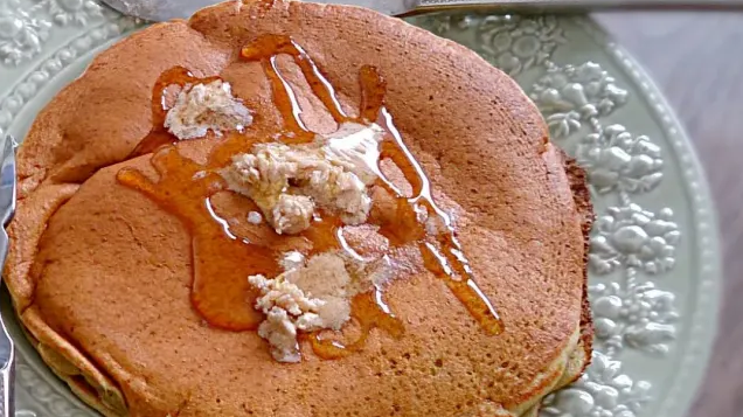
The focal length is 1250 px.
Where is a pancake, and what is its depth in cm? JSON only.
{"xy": [393, 348], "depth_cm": 37.2}
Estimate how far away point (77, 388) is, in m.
0.372
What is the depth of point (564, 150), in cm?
41.5
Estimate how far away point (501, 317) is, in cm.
37.7
